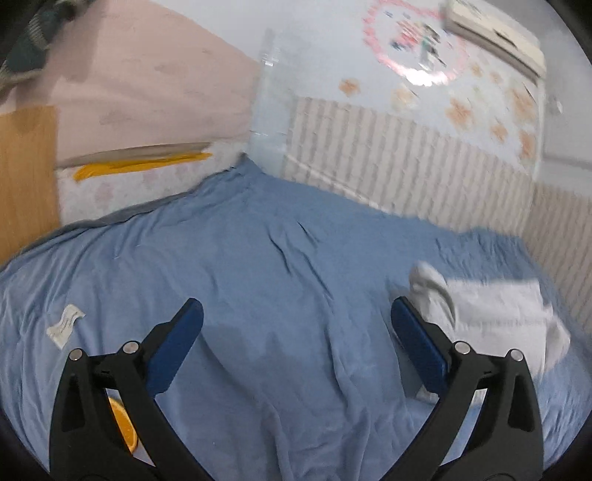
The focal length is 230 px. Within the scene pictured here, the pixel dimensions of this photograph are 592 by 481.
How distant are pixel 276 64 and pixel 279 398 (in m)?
1.699

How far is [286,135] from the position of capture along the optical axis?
1.381 meters

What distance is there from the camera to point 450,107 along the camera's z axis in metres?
1.031

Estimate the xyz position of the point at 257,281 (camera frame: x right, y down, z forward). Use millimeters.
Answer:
(-91, 99, 516)

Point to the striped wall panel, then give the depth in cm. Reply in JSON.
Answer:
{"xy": [407, 166], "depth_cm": 125.0}

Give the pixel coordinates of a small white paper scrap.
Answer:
(64, 325)

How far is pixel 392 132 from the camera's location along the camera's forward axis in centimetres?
120.5

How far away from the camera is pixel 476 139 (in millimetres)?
1046

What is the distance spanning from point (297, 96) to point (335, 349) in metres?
1.444

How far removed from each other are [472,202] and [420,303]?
1.291 metres

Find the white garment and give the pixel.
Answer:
(492,314)

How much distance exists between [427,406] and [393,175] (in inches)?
50.94

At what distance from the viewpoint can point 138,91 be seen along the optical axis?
51.8 centimetres

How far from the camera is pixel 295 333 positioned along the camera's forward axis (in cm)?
39.7

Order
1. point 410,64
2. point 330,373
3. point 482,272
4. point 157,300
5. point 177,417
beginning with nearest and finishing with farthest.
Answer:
point 177,417 < point 330,373 < point 157,300 < point 482,272 < point 410,64

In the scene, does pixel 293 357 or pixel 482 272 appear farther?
pixel 482 272

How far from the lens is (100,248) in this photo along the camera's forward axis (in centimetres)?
46.5

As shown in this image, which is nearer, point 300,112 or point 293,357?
point 293,357

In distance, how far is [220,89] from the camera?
0.936m

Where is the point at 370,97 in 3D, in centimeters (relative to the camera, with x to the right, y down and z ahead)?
(45.1, -86.8, 116.3)
